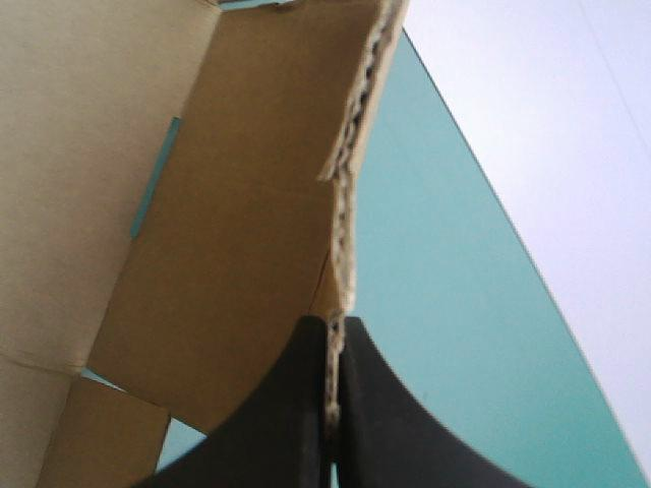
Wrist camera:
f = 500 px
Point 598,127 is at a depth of 0.438 m.
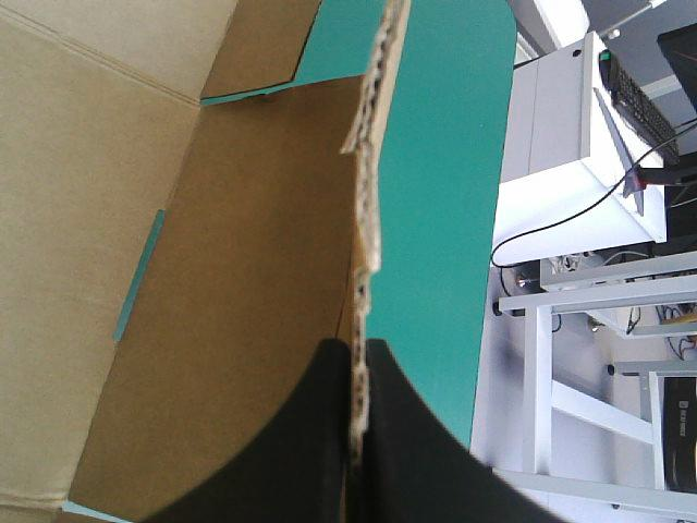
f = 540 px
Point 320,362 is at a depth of 0.105 m.
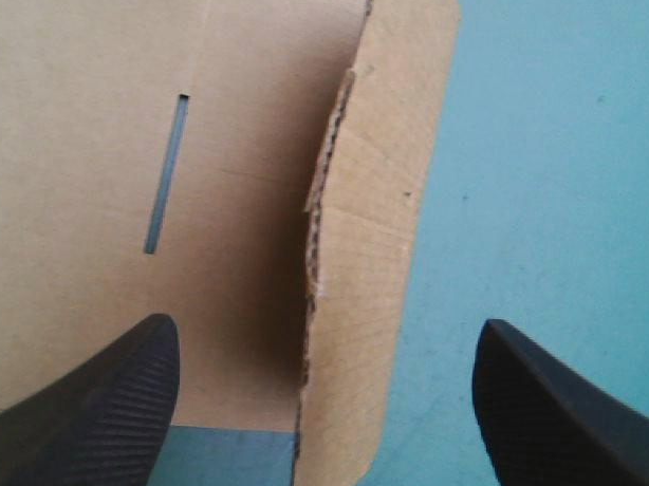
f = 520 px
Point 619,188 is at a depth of 0.250 m.
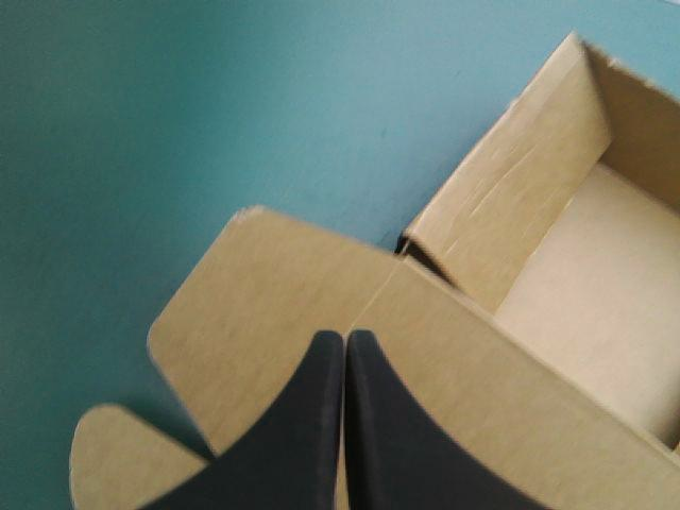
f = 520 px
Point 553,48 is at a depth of 0.459 m.
